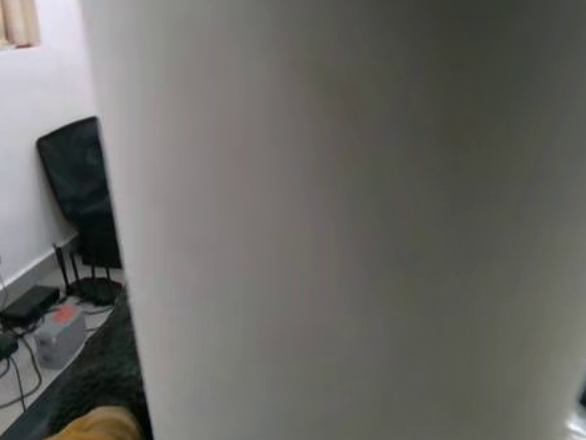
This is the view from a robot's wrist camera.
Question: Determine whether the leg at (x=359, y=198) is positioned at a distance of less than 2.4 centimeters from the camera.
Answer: No

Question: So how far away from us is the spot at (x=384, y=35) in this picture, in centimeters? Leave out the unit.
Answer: 4.1

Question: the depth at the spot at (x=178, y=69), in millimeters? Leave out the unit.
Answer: 45

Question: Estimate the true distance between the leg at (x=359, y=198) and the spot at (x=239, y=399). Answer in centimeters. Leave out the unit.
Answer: 2.6

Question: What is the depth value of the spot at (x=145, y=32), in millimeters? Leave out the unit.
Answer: 45

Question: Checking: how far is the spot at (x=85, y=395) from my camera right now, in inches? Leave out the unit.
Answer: 2.7

